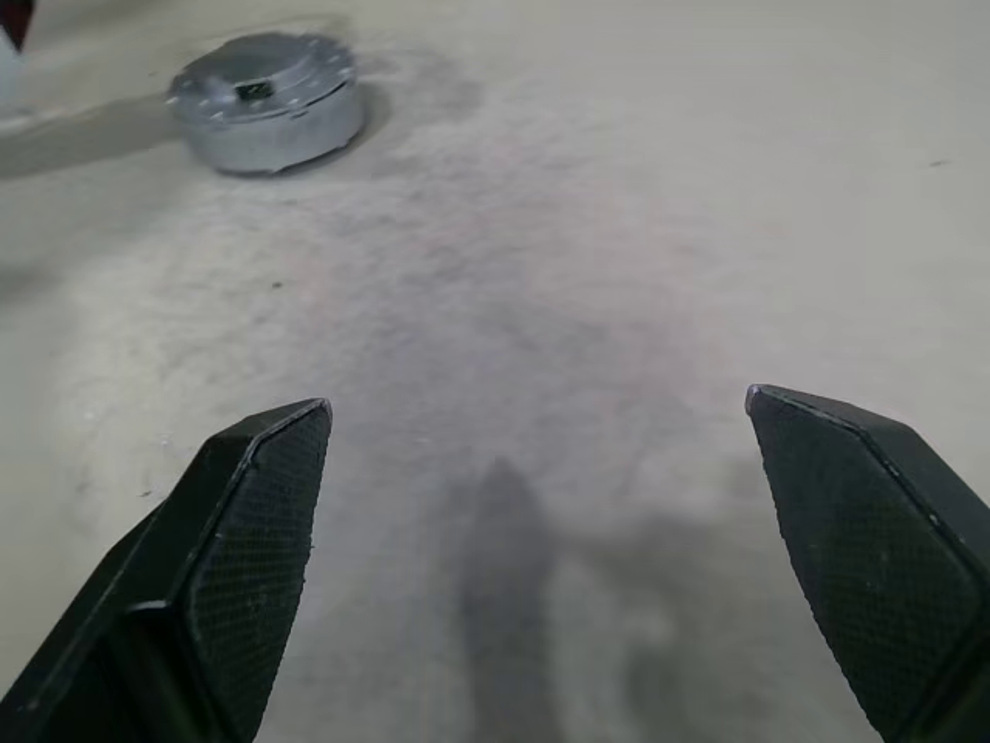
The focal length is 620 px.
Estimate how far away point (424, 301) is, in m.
0.222
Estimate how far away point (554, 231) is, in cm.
23.9
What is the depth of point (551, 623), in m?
0.143
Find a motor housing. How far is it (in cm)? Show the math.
Position in the image: (268, 102)
Opposite edges: (179, 131), (357, 72)
Apparent size = sqrt((357 - 179)^2 + (131 - 72)^2) = 188 px
Actual size: about 8.7 cm
Depth = focal length * actual size / apparent size = 620 * 8.7 / 188 = 28.7 cm
